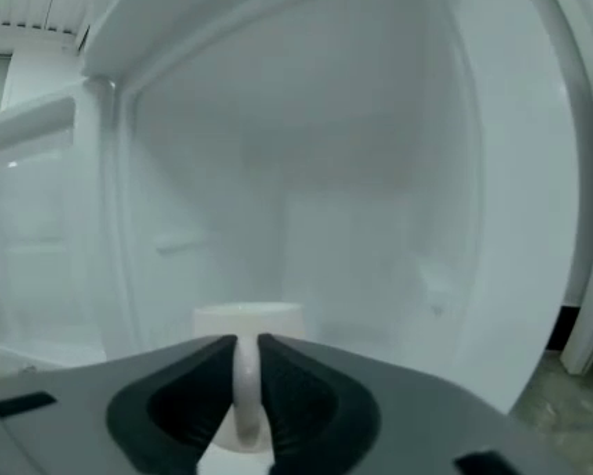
**Question:** depth from camera for the spot at <61, 245>
No need to be exact. Reply in plain English.
**Answer:** Around 145 mm.

**Question:** How far is the spot at <183, 251> from me, looking through this camera? No need to be exact. Reply in plain English.
**Answer:** 192 mm, roughly.

**Question:** How far off is the spot at <163, 229> from whoever took this picture? No need to be exact. Reply in plain English.
**Answer:** Roughly 173 mm from the viewpoint.

